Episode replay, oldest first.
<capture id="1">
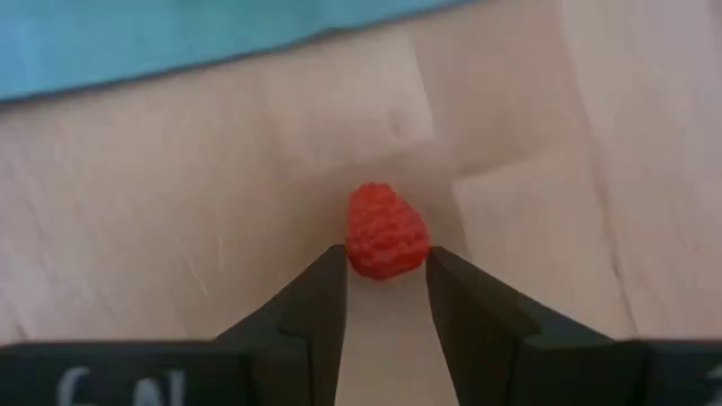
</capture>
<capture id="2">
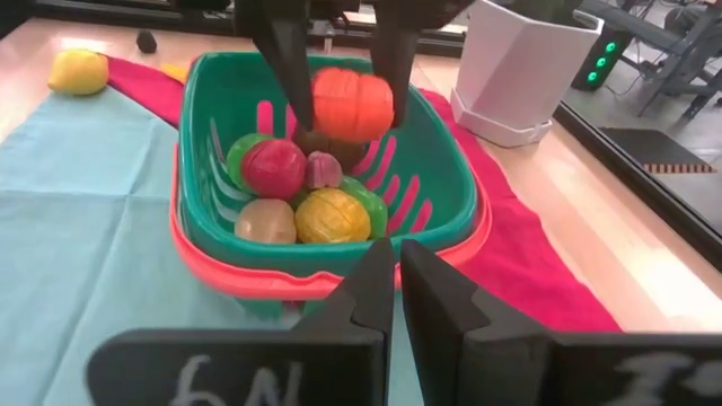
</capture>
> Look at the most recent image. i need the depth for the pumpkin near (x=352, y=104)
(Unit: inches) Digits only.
7.9
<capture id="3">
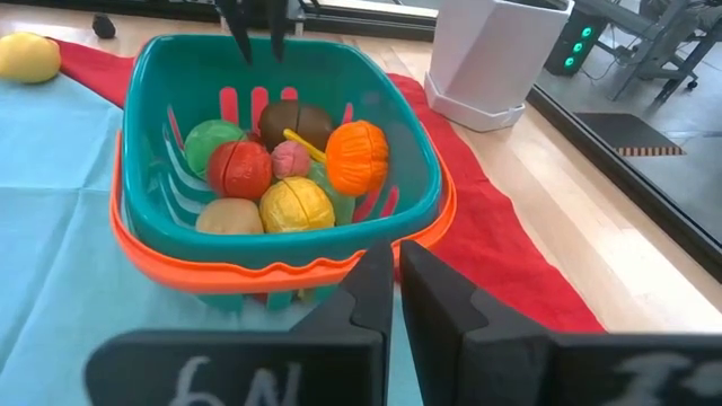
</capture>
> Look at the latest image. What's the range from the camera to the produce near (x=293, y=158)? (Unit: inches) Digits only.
10.4
